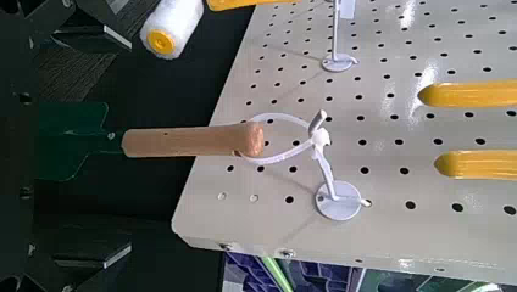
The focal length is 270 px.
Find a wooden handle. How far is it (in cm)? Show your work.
Position in the image: (234, 139)
Endpoints: (193, 128), (193, 155)
Apparent size = 155 − 128 = 27 px
Real size ≈ 1.5 cm
Distance = focal length × real size / apparent size = 270 × 1.5 / 27 = 15.0 cm
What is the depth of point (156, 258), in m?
0.246
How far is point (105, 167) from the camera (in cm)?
30.9
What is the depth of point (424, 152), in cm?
20.9
